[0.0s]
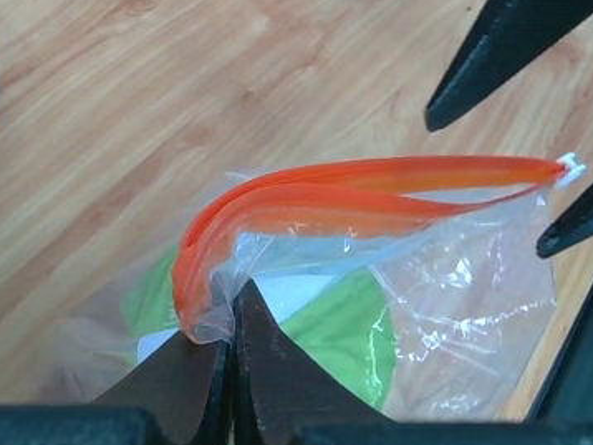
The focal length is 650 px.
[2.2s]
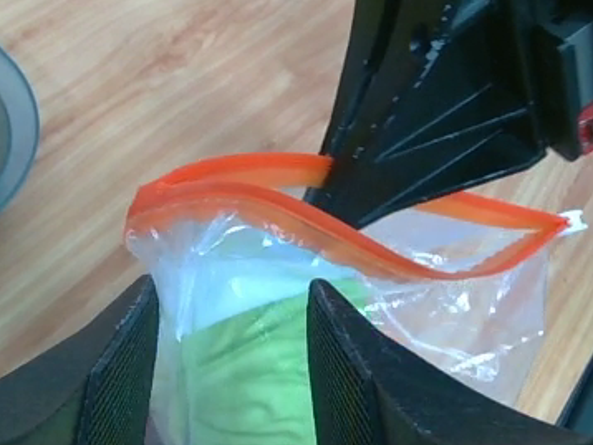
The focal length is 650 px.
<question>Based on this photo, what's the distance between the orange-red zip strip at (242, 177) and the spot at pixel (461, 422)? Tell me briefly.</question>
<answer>121 millimeters or so.</answer>
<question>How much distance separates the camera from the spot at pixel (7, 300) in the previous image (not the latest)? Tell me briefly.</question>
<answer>Close to 321 millimeters.</answer>
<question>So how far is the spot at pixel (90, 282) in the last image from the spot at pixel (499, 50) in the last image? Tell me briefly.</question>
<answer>Close to 273 millimeters.</answer>
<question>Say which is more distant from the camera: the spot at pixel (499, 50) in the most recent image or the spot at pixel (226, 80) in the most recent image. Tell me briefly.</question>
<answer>Farther: the spot at pixel (226, 80) in the most recent image</answer>
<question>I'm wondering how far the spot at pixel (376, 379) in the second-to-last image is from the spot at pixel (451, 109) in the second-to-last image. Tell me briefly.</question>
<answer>My estimate is 83 millimeters.</answer>
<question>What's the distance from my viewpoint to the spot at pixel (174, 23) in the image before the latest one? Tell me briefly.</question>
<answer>Close to 436 millimeters.</answer>
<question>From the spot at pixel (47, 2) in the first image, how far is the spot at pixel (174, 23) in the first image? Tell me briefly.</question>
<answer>Looks like 85 millimeters.</answer>
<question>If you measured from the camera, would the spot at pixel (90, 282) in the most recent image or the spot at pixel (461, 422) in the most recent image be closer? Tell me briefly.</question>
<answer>Looks like the spot at pixel (461, 422) in the most recent image.</answer>
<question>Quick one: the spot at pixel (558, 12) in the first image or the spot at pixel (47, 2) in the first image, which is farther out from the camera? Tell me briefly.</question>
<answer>The spot at pixel (47, 2) in the first image sits farther back.</answer>
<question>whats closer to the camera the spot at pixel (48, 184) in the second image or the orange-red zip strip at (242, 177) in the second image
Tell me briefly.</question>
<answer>I'd say the orange-red zip strip at (242, 177) in the second image.</answer>
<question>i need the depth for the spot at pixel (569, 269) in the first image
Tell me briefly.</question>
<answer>459 millimeters, roughly.</answer>
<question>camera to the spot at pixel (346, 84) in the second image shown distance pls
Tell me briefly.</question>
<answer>201 millimeters or so.</answer>
